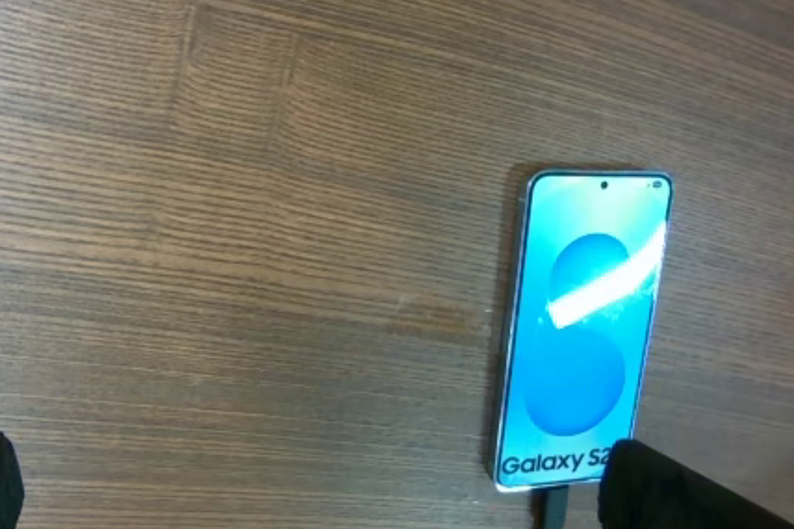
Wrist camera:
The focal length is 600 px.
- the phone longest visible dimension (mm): 145
